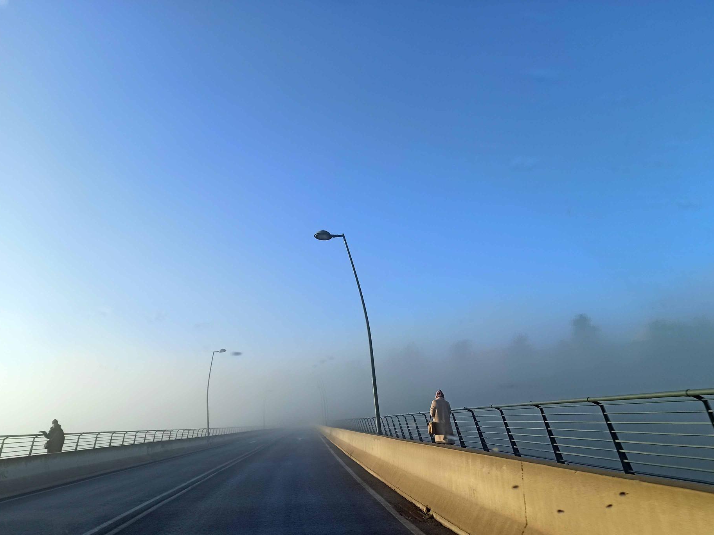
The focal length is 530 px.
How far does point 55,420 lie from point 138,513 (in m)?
12.3

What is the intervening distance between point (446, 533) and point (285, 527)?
252 centimetres

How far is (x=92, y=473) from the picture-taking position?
2121cm

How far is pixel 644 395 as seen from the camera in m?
4.81

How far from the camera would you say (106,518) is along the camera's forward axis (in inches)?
378

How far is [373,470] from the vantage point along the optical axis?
1629 centimetres

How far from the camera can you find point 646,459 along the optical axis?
6.84m

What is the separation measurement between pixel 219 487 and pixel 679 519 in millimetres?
12203

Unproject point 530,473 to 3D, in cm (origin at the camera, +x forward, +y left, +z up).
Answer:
(574, -187, -223)

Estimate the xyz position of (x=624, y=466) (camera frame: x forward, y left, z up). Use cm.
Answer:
(533, -268, -200)

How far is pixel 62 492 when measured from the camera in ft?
48.3

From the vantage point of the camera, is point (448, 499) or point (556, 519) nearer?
point (556, 519)

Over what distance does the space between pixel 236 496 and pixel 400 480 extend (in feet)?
12.1

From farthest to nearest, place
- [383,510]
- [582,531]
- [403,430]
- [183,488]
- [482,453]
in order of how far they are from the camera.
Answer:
[403,430] > [183,488] > [383,510] > [482,453] > [582,531]

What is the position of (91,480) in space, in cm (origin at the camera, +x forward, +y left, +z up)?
(1837, 920, -740)

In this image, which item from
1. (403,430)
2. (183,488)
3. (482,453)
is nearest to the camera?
(482,453)

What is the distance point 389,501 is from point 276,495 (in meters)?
2.85

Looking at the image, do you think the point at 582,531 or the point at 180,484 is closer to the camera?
the point at 582,531

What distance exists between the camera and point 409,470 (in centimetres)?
1158

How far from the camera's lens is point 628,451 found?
5290 millimetres

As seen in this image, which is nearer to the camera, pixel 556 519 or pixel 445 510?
pixel 556 519

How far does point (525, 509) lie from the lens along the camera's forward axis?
18.7 ft

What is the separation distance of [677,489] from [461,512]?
4.17 metres
